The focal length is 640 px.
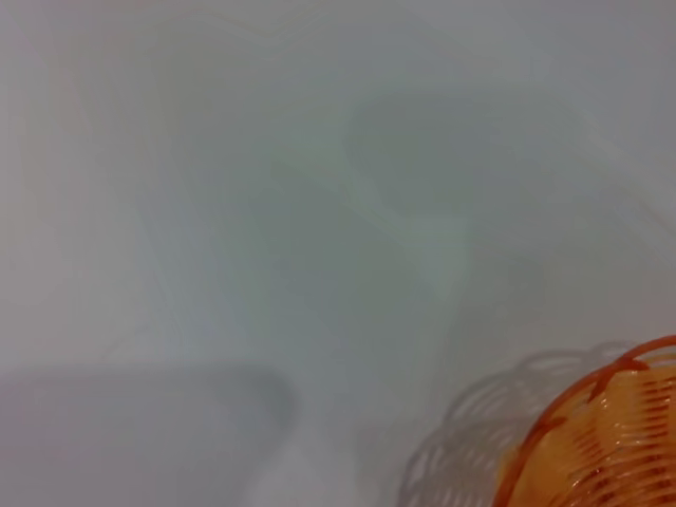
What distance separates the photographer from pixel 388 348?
0.24 metres

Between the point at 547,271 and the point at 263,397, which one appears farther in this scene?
the point at 547,271

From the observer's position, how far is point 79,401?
0.700ft

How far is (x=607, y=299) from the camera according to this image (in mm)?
262

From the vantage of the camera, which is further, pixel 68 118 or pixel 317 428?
pixel 68 118

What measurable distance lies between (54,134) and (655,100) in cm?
27.4

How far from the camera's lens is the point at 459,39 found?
0.31m

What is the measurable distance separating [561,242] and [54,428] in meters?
0.20

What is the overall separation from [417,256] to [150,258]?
10.3 centimetres

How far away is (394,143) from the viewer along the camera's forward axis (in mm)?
280

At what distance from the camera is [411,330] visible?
0.24 metres

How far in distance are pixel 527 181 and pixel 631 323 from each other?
2.85 inches

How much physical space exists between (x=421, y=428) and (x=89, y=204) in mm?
148

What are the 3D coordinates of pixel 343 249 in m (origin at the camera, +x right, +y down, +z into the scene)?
(0.005, -0.003, 0.253)

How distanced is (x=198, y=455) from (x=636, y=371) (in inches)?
5.54

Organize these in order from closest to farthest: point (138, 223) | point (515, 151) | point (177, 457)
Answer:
point (177, 457) → point (138, 223) → point (515, 151)

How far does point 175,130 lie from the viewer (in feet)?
0.87

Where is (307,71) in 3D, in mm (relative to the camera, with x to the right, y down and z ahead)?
(-10, -83, 289)

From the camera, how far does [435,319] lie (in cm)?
24.6

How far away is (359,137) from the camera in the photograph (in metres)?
0.28

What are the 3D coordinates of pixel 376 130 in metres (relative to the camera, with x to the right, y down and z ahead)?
(0.020, -0.055, 0.281)

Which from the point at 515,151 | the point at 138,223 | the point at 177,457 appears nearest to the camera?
the point at 177,457

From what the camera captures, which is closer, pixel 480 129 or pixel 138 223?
pixel 138 223
